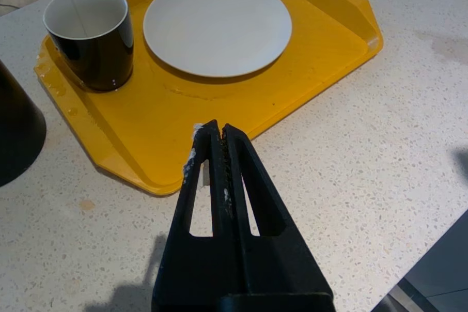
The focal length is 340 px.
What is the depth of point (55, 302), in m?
0.300
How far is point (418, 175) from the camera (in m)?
0.361
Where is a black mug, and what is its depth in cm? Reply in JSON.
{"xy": [87, 20], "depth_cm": 40.4}
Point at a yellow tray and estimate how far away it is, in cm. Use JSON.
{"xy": [133, 122], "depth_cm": 40.1}
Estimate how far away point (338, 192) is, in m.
0.352
